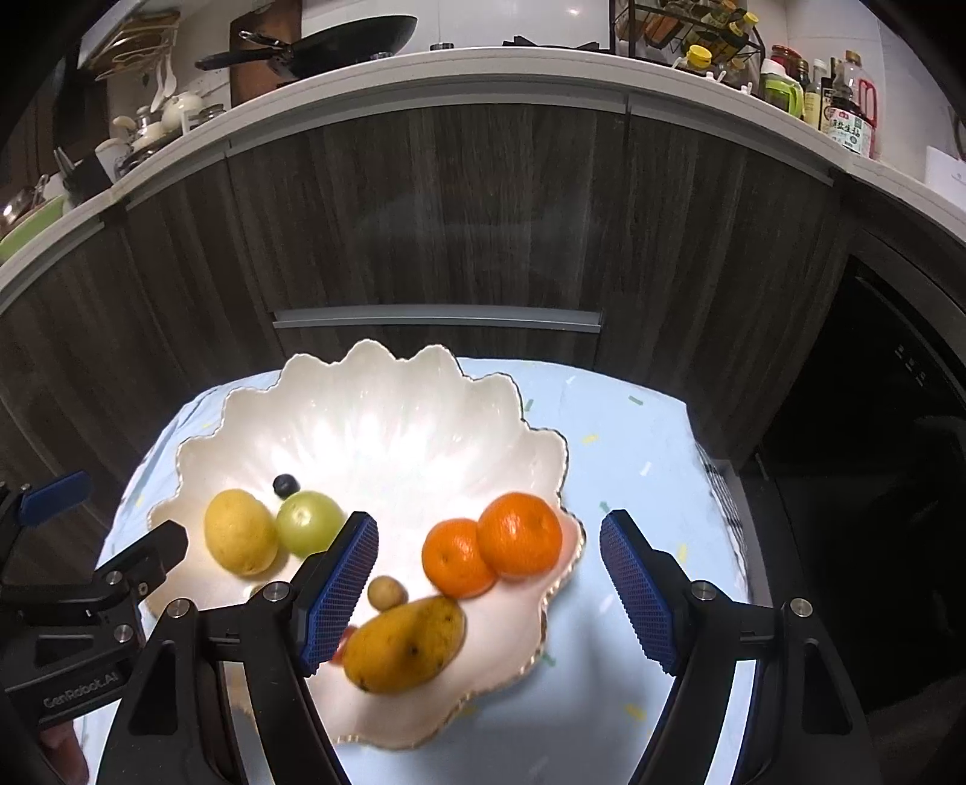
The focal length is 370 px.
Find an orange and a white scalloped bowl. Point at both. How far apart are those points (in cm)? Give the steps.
Orange: at (521, 538), depth ≈ 17.5 cm
White scalloped bowl: at (410, 442), depth ≈ 28.4 cm
Gap across the image ≈ 8.6 cm
Depth gap = 28.4 - 17.5 = 10.9 cm
Total distance = sqrt(gap across the image^2 + depth gap^2) = sqrt(8.6^2 + 10.9^2) = 13.9 cm
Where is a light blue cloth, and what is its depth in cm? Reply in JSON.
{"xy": [578, 723], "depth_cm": 15.3}
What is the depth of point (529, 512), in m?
0.181
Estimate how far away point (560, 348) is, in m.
0.595
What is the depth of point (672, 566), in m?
0.081
